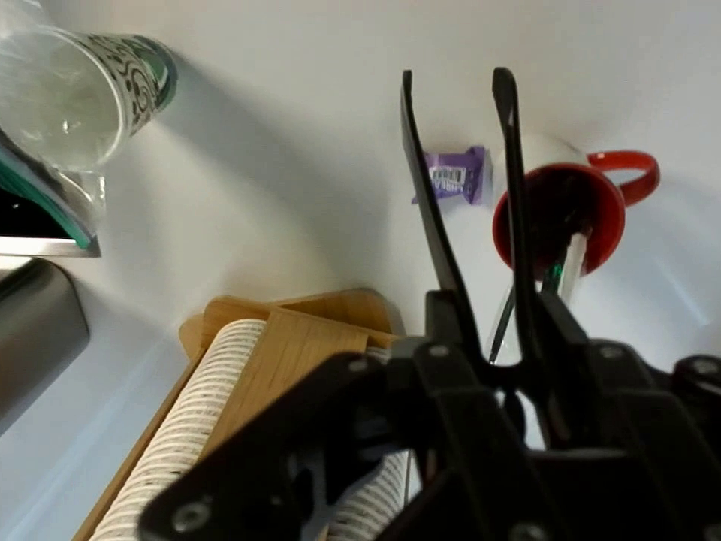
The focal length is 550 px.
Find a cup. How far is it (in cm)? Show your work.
Position in the image: (77, 87)
Opposite edges: (71, 171), (84, 34)
Size in the image = √((84 - 71)² + (171 - 34)²) = 138 px
Physical size ≈ 8.7 cm
Distance = focal length · physical size / size in the image = 550 · 8.7 / 138 = 34.7 cm
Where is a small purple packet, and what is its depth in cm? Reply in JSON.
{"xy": [458, 171], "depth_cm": 45.6}
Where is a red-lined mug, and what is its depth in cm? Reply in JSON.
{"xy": [635, 188], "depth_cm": 38.5}
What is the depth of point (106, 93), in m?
0.360
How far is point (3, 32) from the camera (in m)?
0.329
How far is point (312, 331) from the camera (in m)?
0.507
